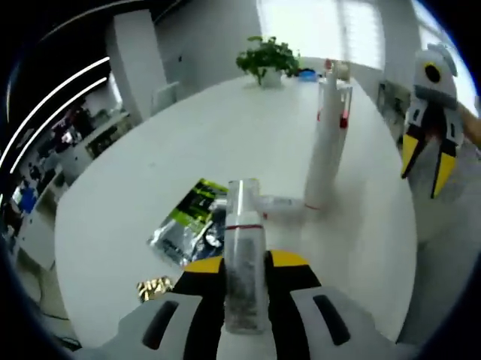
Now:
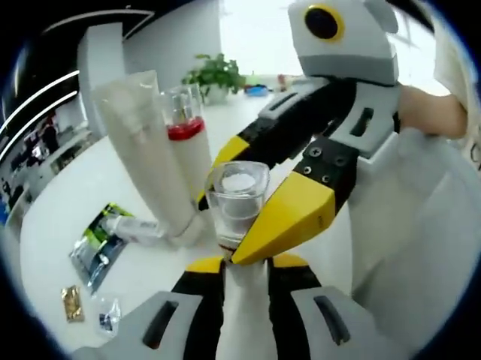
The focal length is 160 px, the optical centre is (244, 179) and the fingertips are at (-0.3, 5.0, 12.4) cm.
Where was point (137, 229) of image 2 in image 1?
[271, 206]
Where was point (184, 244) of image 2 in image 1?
[312, 218]
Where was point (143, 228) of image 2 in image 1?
[278, 205]
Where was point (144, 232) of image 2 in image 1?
[281, 209]
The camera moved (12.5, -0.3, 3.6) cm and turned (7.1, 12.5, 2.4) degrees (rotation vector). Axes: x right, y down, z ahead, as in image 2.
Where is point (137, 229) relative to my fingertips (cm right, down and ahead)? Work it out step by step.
Match in image 1: (271, 206)
Lens distortion: too large to triangulate
Depth: about 16.1 cm
Right of the camera: about -13.3 cm
Down from the camera: about 6.2 cm
From the fingertips = (right, down, depth) - fingertips = (-13.3, 6.2, 16.1) - (-0.3, 5.0, 12.4) = (-13.0, 1.2, 3.7) cm
Would closing now pinch that exact spot? no
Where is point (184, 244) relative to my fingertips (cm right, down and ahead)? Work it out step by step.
Match in image 1: (312, 218)
Lens distortion: too large to triangulate
Depth: about 17.0 cm
Right of the camera: about -7.1 cm
Down from the camera: about 7.8 cm
From the fingertips = (right, down, depth) - fingertips = (-7.1, 7.8, 17.0) - (-0.3, 5.0, 12.4) = (-6.8, 2.8, 4.6) cm
Would closing now pinch that exact spot? no
